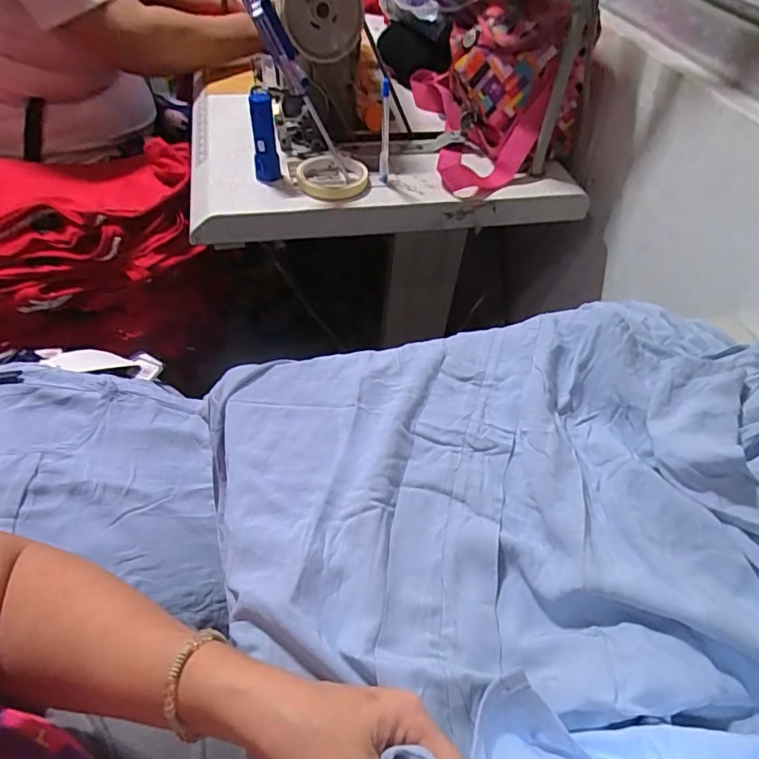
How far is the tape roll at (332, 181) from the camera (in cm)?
66.2
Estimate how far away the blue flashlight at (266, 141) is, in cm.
63.3
